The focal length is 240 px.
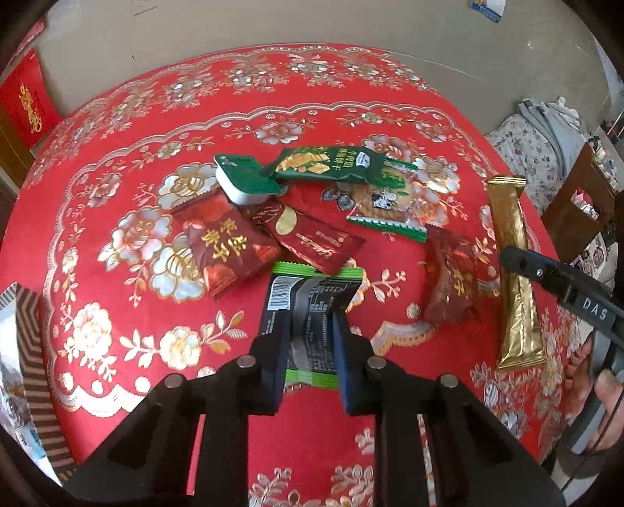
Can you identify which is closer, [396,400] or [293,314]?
[396,400]

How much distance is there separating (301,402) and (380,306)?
0.275ft

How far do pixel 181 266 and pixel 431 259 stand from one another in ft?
0.62

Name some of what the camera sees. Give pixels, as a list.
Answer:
- worktop (117, 117)

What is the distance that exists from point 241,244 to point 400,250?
11.9cm

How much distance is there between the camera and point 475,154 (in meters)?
0.26

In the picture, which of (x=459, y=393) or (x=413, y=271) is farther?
(x=413, y=271)

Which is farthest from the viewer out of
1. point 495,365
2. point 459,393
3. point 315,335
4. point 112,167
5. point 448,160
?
point 448,160

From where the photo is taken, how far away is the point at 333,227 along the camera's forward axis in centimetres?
16.5

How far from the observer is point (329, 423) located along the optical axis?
12.6 centimetres

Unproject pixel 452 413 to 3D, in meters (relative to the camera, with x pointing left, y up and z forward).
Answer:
(-0.042, -0.046, 0.050)

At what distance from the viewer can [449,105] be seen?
316 mm

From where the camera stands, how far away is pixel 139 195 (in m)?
0.18

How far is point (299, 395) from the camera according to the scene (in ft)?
0.43

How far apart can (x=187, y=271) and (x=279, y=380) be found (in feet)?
0.38

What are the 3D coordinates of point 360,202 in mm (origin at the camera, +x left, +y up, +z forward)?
(-39, 41, 176)

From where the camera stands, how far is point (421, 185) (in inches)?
8.35

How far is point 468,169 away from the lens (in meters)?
0.24
